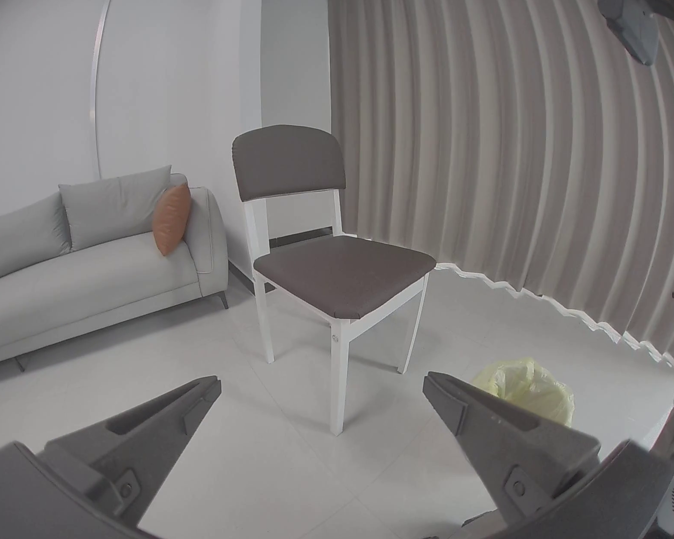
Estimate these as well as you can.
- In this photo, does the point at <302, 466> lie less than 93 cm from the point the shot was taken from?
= Yes
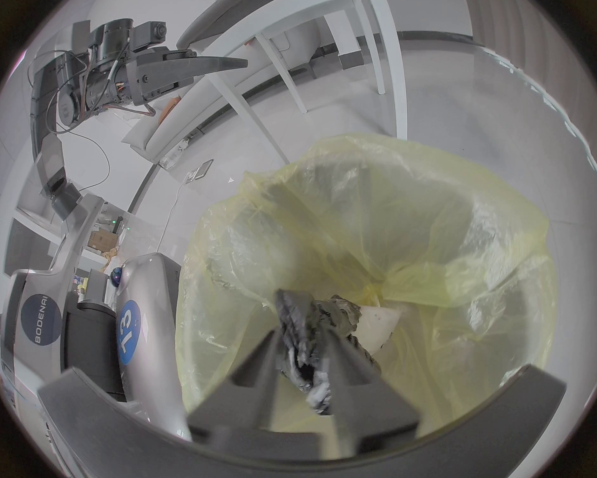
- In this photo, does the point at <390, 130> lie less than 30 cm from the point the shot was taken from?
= No
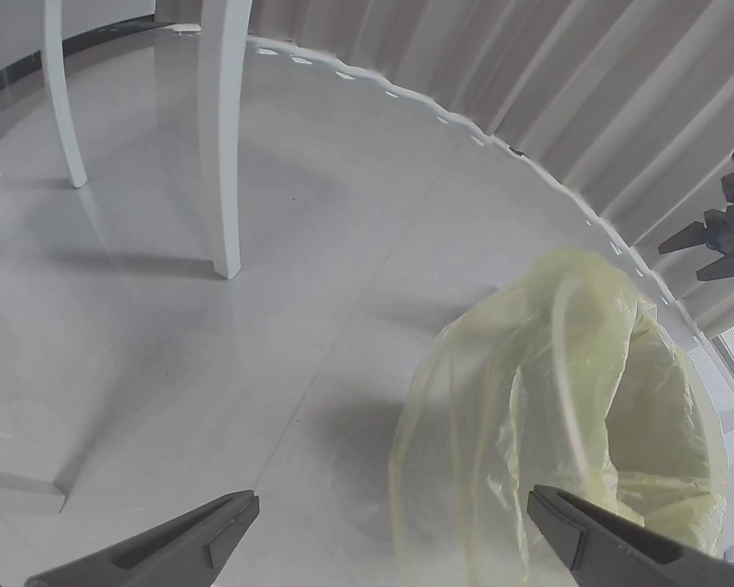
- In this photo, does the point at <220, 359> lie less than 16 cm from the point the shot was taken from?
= No
